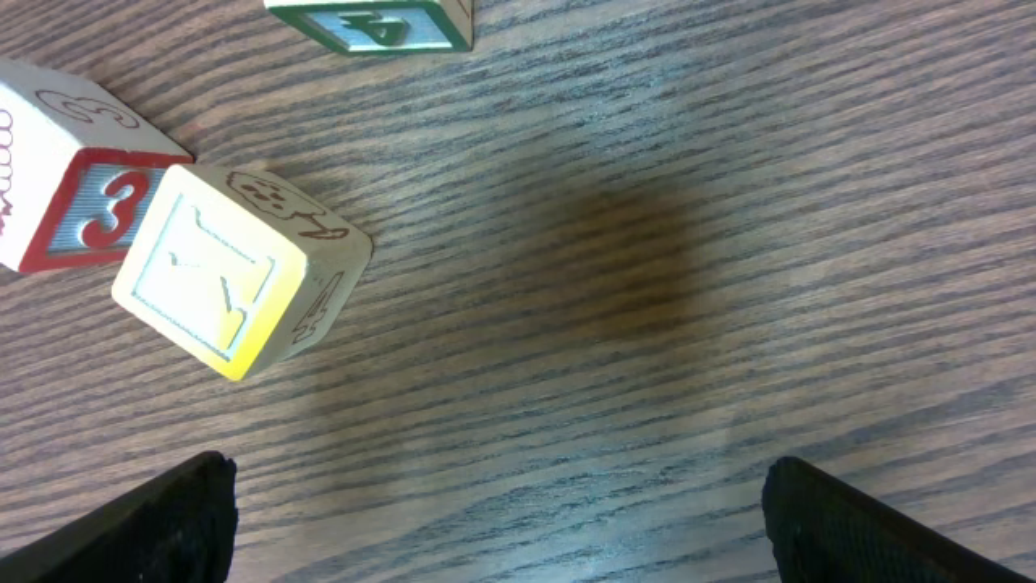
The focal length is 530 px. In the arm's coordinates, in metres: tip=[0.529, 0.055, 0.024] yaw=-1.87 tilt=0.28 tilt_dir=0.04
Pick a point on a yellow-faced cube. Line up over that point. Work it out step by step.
Yellow-faced cube: pixel (235, 292)
Where the gripper would land: (525, 418)
Gap right in the image: about -0.050 m
Gap up in the image: about 0.034 m
Image right, in the arm's axes = (cos(yaw), sin(yaw)) = (cos(-1.87), sin(-1.87)) = (-0.295, -0.956)
Image up, in the arm's axes = (-sin(yaw), cos(yaw)) = (0.956, -0.295)
Move = gap right * image right + gap up * image up = -0.050 * (-0.295, -0.956) + 0.034 * (0.956, -0.295) = (0.047, 0.038) m
New position = tip + move = (0.529, 0.055) + (0.047, 0.038) = (0.576, 0.093) m
Length of the move = sqrt(0.047^2 + 0.038^2) = 0.060 m
Lined up before the move (within 0.02 m)? 0.060 >= 0.02, so no
